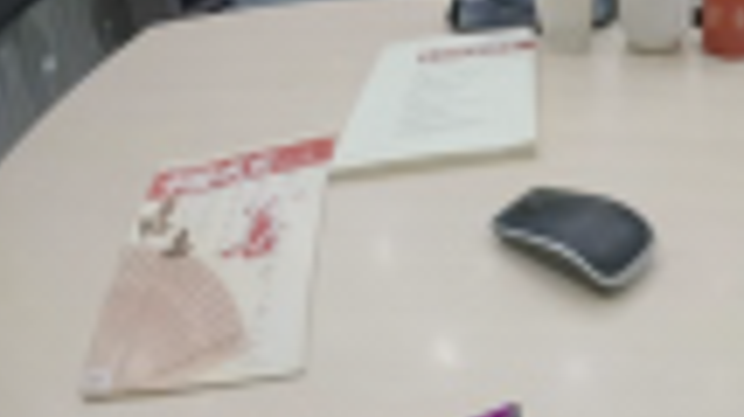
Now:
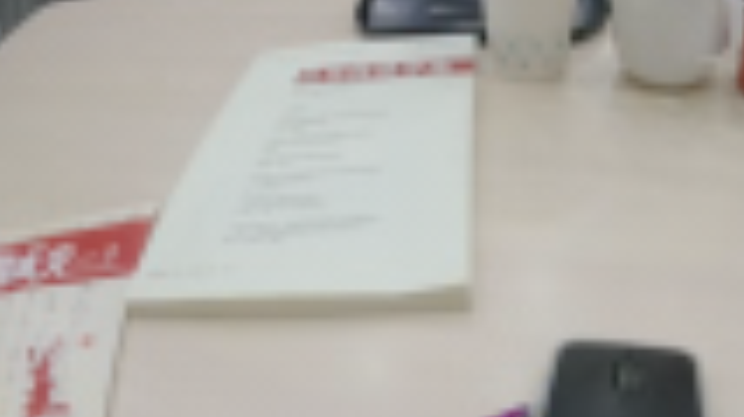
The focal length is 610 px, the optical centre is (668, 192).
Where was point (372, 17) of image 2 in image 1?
[460, 20]
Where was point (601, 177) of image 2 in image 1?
[610, 98]
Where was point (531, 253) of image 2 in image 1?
[570, 134]
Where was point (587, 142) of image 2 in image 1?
[603, 82]
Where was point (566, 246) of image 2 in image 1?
[589, 129]
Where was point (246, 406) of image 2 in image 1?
[415, 205]
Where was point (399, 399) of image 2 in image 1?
[500, 193]
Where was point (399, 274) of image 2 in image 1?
[500, 141]
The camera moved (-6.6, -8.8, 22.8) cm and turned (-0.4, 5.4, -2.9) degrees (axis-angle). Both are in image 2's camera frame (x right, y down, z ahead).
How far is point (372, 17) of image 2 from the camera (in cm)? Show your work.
In image 1: (460, 20)
Lens distortion: too large to triangulate
Depth by eye ≈ 42.9 cm
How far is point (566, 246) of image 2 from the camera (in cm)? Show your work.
In image 1: (589, 129)
Lens distortion: small
With the camera's turn undone = (589, 129) rotated by (0.4, -5.4, 2.9) degrees = (533, 118)
Disparity in y = 118 − 246 = -128 px
Pixels from centre = 118 − 192 = -74 px
Depth = (focal length × move down − pixels from centre × move ahead) / disparity = (610 × (-8.8) − (-74) × 22.8) / (-128) = (-5368 − (-1687.2)) / (-128) = -3680.8 / (-128) = 28.8 cm
